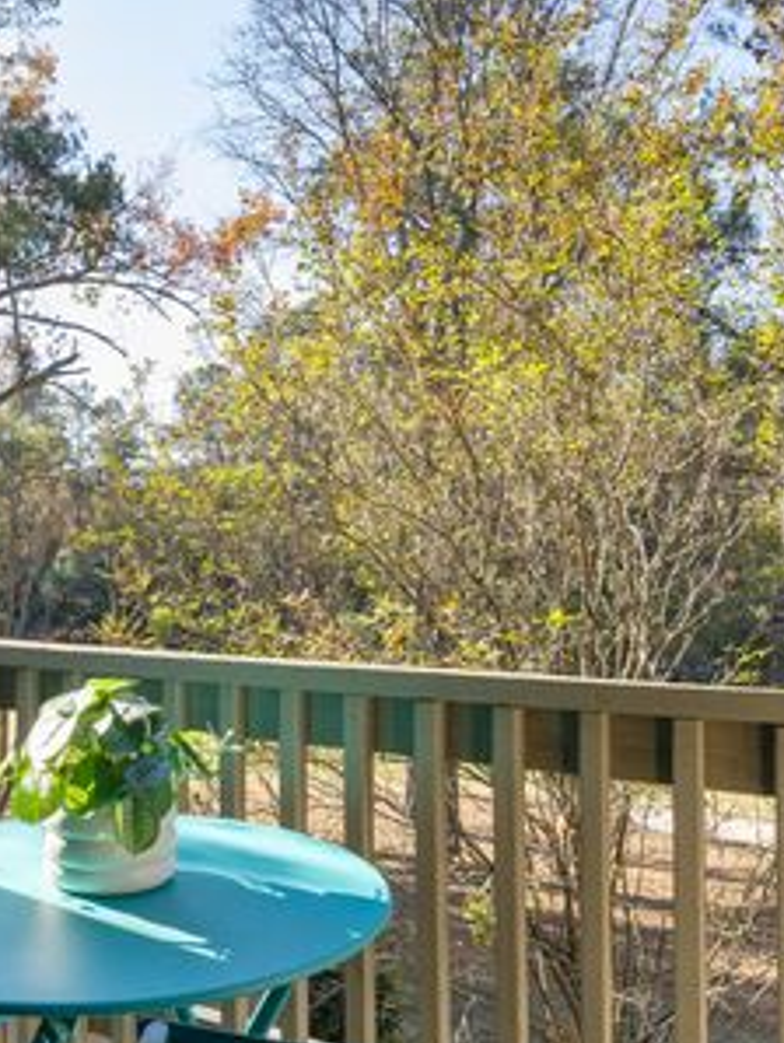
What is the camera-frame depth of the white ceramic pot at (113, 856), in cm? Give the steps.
Edges: (43, 857), (177, 854)
Real size across the line of sight ≈ 18.3 cm
Size in the image = √((177 - 43)² + (857 - 854)²) = 134 px
Focal length ≈ 1210 px
Distance from the camera = focal length · real size / size in the image = 1210 · 18.3 / 134 = 165.2 cm
